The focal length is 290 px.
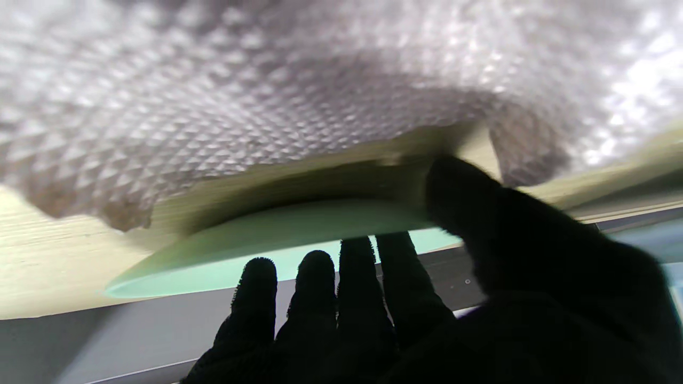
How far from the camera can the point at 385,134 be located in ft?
0.279

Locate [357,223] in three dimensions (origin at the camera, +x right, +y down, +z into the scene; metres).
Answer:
(0.005, 0.011, 0.097)

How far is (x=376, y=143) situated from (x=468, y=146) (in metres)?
0.035

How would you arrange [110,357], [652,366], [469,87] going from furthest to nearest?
[110,357] → [469,87] → [652,366]

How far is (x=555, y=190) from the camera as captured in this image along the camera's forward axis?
0.642 ft

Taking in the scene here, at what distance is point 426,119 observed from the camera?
3.18 inches

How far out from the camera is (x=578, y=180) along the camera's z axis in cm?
18.2

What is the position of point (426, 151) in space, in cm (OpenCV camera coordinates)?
(2.8, -1.3, 10.0)

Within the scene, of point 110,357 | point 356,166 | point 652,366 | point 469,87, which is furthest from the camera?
point 110,357

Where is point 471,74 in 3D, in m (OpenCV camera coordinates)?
(0.029, -0.026, 0.067)

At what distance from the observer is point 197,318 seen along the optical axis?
1.559 feet

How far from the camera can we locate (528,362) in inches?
1.87

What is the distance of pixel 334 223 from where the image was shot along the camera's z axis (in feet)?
0.311

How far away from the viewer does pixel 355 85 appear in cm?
6.3

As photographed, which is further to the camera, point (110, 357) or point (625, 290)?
point (110, 357)

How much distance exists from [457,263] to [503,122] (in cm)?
51.2

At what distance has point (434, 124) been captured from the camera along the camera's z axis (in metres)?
0.084

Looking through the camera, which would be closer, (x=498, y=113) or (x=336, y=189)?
(x=498, y=113)

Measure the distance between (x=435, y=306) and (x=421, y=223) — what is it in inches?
1.07

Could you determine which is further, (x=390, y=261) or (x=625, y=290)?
(x=390, y=261)

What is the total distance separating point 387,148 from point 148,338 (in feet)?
1.809

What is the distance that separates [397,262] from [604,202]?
0.973ft
